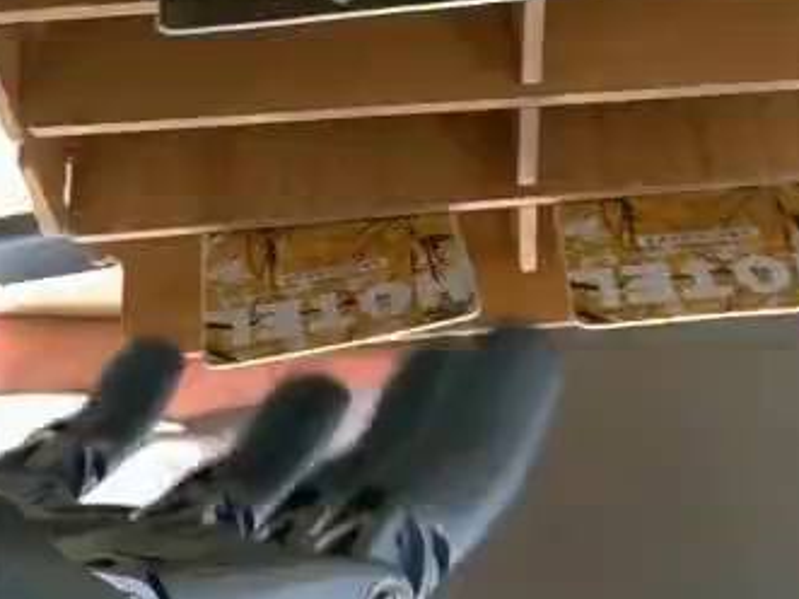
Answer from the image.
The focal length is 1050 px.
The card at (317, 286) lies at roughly 213 mm from the camera.
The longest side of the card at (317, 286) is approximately 55 mm.
